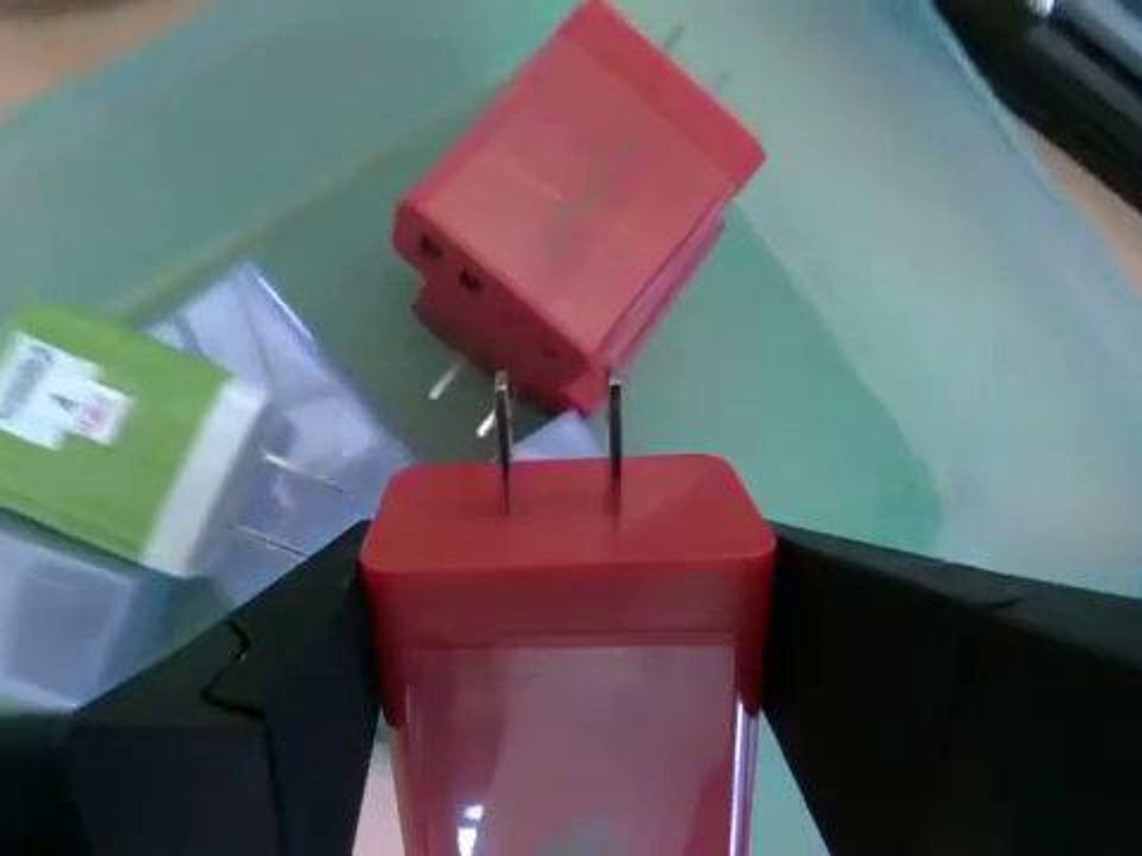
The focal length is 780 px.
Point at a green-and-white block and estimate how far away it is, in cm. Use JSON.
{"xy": [93, 445], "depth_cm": 11.1}
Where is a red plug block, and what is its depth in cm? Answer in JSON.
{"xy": [567, 624], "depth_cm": 8.3}
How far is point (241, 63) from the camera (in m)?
0.186
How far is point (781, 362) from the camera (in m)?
0.204
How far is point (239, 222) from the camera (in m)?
0.182
